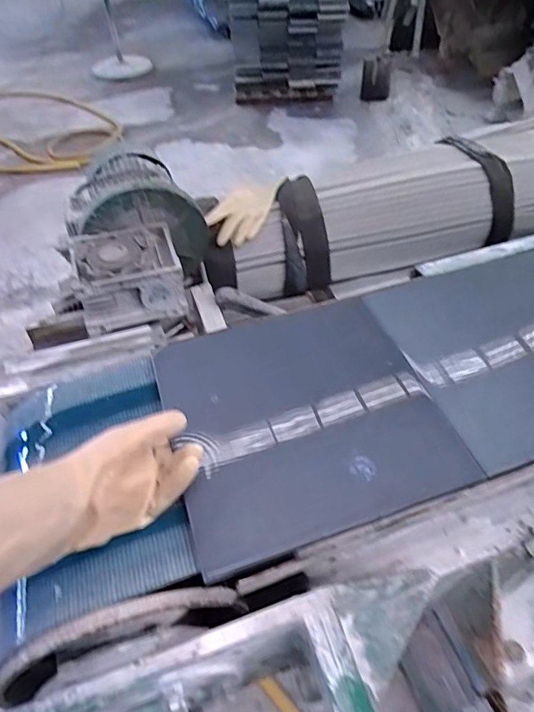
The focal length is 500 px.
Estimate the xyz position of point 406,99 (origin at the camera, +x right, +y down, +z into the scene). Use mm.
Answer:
(708, -1305, 2476)

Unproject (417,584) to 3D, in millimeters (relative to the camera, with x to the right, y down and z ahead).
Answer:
(182, 277, 608)

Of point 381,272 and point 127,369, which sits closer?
point 127,369

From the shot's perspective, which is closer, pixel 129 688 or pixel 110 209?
pixel 129 688

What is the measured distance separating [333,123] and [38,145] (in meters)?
1.296

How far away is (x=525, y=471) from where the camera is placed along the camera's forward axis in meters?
0.533

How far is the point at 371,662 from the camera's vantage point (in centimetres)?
56.8

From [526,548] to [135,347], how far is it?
0.583 metres

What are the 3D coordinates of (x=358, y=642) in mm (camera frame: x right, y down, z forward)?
(106, 330, 582)

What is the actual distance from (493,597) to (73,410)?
589 mm

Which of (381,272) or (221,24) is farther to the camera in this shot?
(221,24)

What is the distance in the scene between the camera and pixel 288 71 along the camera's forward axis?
2351 mm

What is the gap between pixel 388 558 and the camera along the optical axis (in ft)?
2.083

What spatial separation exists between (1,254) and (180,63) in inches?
54.53

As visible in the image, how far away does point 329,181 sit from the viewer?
102.9 centimetres

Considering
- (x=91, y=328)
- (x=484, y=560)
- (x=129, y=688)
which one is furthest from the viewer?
(x=91, y=328)

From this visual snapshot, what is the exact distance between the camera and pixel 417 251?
1000 millimetres

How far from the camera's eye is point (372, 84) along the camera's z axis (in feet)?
8.435

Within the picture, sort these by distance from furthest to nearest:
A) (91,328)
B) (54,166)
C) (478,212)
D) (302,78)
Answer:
(302,78), (54,166), (478,212), (91,328)

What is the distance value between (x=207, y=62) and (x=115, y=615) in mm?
2597

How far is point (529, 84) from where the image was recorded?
2189 mm

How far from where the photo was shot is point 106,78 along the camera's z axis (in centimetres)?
226.7

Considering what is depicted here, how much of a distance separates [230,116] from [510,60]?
1.375 metres
